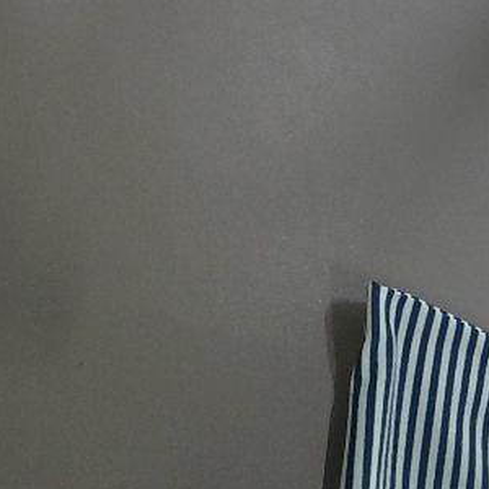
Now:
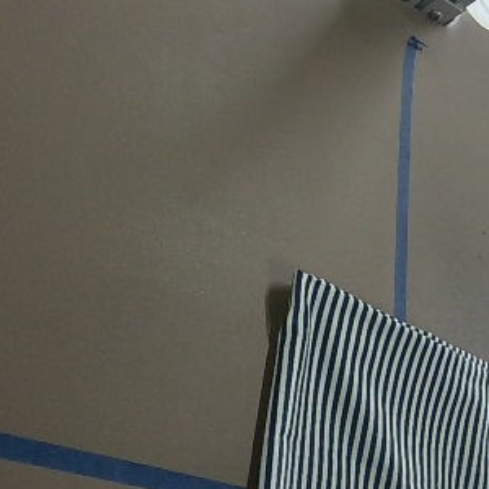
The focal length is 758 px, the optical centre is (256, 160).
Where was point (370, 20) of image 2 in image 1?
out of view
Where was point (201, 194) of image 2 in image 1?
[387, 235]
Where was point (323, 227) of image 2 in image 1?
out of view
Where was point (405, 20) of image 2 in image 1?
out of view
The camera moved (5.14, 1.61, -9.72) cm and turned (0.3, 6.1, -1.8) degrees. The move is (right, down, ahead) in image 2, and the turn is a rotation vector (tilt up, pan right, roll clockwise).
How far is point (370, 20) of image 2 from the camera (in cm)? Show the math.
Match in image 1: out of view, so can't triangulate
Estimated depth ≈ 56.5 cm
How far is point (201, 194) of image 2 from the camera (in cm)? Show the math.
Match in image 1: (387, 235)
Lens distortion: small
Without the rotation = (387, 235) rotated by (-0.3, -6.1, 1.8) degrees = (303, 241)
Parallax in x = 303 − 201 = 102 px
Pixels from centre = 303 − 256 = 47 px
Depth = (focal length × move right − pixels from centre × move ahead) ÷ parallax = (758 × 5.14 − 47 × (-9.72)) ÷ 102 = (3896.12 − (-456.84)) ÷ 102 = 4352.96 ÷ 102 = 42.7 cm
